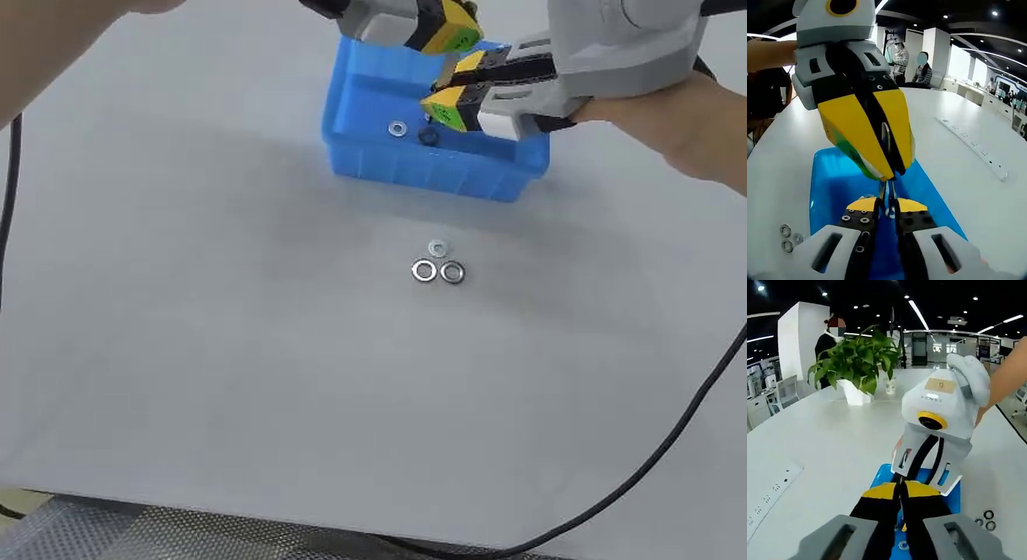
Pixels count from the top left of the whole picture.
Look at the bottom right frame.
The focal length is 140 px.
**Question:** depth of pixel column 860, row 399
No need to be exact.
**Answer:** 0.62 metres, roughly.

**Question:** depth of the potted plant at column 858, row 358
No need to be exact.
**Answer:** 0.48 metres, roughly.

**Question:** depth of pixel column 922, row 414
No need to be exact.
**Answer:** 0.12 metres, roughly.

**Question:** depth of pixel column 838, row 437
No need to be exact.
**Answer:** 0.40 metres, roughly.

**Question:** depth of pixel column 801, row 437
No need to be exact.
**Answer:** 0.42 metres, roughly.

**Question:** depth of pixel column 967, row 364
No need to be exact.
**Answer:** 0.10 metres, roughly.

